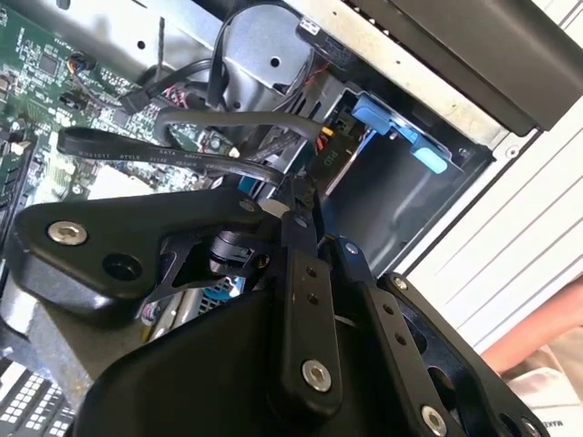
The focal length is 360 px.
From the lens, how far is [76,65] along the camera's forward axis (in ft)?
0.831

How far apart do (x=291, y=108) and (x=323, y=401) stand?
17.1 cm

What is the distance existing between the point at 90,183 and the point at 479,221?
36.0cm

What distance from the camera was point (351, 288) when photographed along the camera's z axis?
102mm

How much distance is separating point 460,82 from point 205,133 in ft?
0.673

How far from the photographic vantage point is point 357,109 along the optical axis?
14.8 centimetres

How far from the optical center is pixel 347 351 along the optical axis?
82 millimetres

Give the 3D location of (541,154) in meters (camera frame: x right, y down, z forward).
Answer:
(0.225, -0.057, 0.320)

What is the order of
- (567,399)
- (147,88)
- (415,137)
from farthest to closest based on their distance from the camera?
(567,399) > (147,88) > (415,137)

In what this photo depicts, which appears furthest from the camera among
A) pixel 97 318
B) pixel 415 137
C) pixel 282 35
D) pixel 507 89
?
pixel 282 35

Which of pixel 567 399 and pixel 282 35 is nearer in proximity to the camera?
pixel 282 35

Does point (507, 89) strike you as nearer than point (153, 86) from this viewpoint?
Yes

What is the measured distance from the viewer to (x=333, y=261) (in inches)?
4.70

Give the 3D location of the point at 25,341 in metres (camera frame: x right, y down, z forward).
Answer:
(-0.051, 0.024, 0.069)

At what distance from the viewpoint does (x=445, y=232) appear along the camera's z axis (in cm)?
16.7

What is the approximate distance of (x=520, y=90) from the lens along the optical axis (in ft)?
0.441

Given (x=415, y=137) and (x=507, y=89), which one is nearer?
(x=507, y=89)

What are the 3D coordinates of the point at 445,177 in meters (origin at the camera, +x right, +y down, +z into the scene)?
(0.077, -0.020, 0.179)

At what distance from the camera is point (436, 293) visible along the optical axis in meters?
0.391

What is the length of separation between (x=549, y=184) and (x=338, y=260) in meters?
0.315

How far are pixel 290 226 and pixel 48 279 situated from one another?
0.219 ft

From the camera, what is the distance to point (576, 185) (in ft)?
1.095

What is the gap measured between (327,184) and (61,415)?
1.179 feet
